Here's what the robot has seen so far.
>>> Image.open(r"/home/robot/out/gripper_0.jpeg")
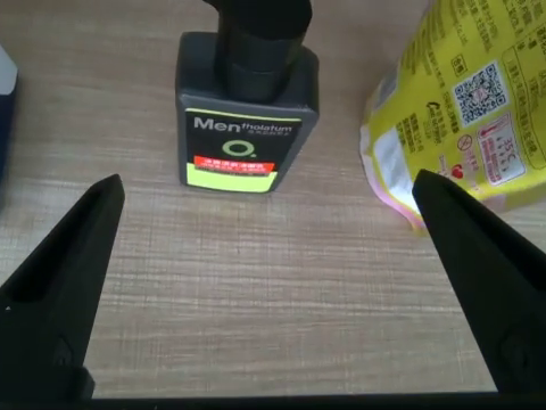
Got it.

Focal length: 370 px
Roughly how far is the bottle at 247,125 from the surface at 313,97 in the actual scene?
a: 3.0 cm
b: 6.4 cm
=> a: 3.0 cm
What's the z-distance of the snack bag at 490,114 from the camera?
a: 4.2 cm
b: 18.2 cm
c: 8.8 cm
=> b: 18.2 cm
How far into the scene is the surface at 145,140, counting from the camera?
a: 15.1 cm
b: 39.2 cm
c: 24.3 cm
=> c: 24.3 cm
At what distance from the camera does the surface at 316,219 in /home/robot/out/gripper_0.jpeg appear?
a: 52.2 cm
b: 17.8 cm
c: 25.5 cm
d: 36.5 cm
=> c: 25.5 cm
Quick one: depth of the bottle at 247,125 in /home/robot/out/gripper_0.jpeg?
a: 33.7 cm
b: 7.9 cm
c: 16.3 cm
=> c: 16.3 cm
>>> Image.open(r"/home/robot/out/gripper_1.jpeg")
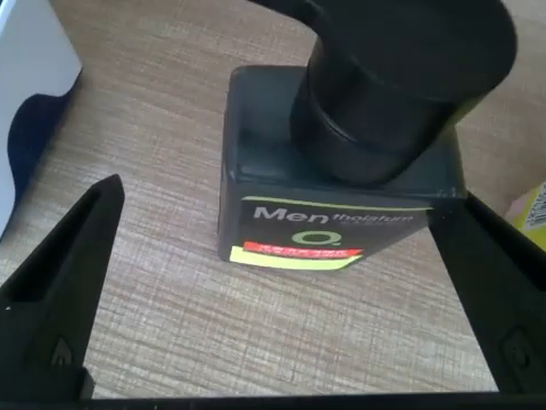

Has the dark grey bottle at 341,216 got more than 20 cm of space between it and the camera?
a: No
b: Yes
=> a: No
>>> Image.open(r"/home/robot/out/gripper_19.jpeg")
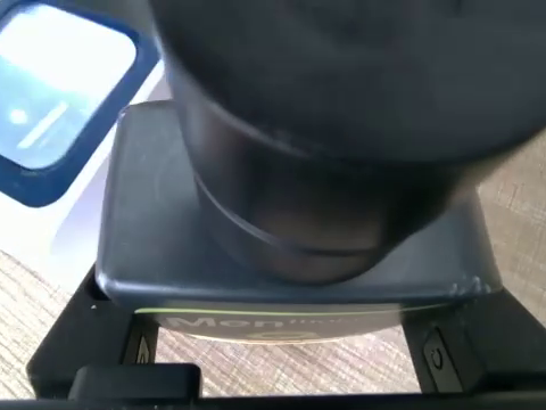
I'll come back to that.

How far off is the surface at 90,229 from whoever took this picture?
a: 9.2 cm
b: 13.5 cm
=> b: 13.5 cm
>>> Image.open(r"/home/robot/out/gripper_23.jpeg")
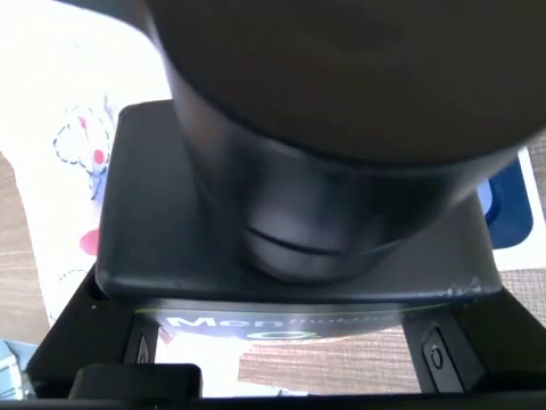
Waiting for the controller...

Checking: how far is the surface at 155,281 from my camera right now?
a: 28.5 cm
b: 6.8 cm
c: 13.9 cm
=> b: 6.8 cm
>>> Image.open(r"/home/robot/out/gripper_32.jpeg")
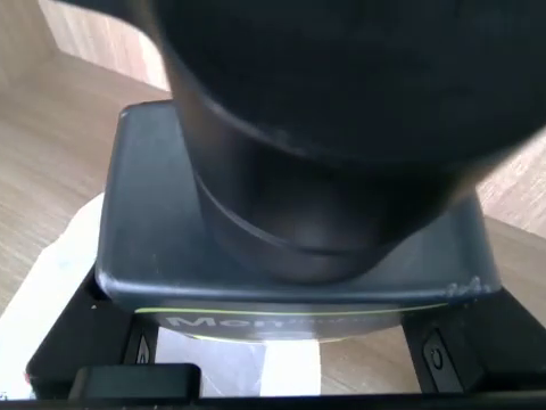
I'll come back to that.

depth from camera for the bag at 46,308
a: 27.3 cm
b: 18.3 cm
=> a: 27.3 cm
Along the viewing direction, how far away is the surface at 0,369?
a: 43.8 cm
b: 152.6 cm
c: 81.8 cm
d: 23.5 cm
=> d: 23.5 cm
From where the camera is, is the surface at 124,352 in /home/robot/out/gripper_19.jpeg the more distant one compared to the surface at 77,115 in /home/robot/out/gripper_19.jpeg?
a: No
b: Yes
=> a: No
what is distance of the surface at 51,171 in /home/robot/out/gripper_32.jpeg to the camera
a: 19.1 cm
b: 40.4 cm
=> b: 40.4 cm
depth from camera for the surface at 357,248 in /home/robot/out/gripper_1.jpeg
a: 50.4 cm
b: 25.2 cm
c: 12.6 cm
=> c: 12.6 cm
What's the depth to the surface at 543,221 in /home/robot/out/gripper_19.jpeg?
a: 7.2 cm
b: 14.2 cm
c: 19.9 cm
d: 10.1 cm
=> c: 19.9 cm
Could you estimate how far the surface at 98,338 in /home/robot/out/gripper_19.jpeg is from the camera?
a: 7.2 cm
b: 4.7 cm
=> a: 7.2 cm
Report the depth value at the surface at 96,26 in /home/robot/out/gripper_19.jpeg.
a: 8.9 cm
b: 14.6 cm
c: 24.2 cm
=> b: 14.6 cm
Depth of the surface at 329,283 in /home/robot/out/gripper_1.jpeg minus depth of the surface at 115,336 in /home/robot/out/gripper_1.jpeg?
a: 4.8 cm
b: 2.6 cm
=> b: 2.6 cm
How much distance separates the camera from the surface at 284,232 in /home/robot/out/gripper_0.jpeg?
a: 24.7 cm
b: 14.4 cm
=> a: 24.7 cm
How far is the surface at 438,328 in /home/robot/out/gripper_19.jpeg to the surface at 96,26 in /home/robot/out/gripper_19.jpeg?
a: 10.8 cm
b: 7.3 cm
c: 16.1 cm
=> c: 16.1 cm
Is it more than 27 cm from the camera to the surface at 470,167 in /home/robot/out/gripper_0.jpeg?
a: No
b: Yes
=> a: No
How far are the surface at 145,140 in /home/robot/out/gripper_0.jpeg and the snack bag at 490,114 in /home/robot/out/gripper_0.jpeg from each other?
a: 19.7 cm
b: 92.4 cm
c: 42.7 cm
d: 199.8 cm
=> a: 19.7 cm
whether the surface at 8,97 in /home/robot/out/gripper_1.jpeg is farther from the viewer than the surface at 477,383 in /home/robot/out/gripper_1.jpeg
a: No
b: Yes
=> a: No
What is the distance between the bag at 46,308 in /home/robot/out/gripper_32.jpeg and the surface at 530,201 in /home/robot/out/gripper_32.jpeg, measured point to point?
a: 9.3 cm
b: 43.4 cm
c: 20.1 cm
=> b: 43.4 cm
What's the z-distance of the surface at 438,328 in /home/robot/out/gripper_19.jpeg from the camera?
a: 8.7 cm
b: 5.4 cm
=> a: 8.7 cm
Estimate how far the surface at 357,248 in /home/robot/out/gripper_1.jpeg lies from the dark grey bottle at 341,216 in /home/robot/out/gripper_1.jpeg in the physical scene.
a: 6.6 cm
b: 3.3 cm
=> b: 3.3 cm
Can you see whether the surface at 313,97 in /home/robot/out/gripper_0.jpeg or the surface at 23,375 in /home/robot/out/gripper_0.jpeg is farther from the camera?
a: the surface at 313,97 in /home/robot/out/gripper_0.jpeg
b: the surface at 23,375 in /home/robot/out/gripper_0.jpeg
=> a: the surface at 313,97 in /home/robot/out/gripper_0.jpeg
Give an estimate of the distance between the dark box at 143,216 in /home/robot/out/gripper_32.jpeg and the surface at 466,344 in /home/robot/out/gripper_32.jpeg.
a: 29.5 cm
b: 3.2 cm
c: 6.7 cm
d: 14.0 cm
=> c: 6.7 cm
